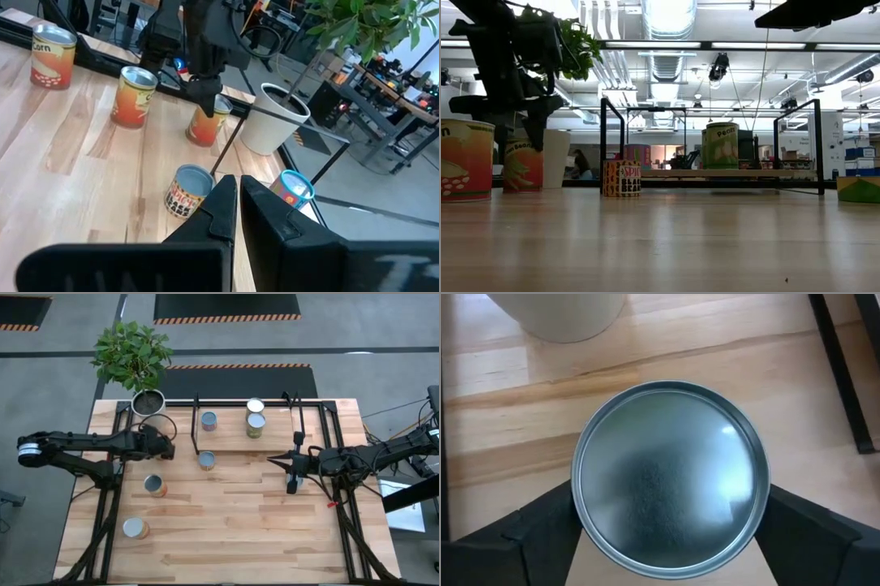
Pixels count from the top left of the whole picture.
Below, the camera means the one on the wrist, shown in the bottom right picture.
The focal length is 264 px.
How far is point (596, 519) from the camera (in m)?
0.09
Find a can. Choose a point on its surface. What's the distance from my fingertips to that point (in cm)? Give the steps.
Where the fingertips would meet: pixel (665, 488), depth: about 11.0 cm
Can: pixel (669, 478), depth: about 8.9 cm
Forward = object depth - fingertip depth = 8.9 - 11.0 = -2.1 cm
Right of the fingertips: about -0.1 cm
Down from the fingertips: about -0.7 cm
Distance = sqrt(forward^2 + right^2 + down^2) = sqrt((-2.1)^2 + (-0.1)^2 + (-0.7)^2) = 2.2 cm
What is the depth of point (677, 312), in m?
0.21
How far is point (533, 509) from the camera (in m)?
0.07
